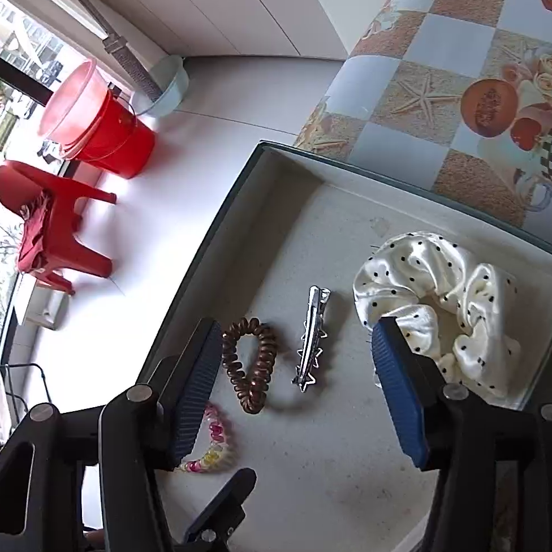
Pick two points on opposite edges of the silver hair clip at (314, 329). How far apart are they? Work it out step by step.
True size ~ 6.6 cm
Endpoints: (303, 392), (323, 287)
Size in the image = sqrt((323 - 303)**2 + (392 - 287)**2) = 107 px
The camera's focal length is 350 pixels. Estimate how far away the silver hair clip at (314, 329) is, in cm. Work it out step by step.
Distance = focal length * true size / size in the image = 350 * 6.6 / 107 = 21.6 cm
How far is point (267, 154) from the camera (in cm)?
23.6
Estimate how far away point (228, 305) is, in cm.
24.4
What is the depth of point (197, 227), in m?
1.11
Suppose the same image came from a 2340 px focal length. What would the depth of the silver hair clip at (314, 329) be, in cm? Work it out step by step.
Distance = focal length * true size / size in the image = 2340 * 6.6 / 107 = 144.3 cm
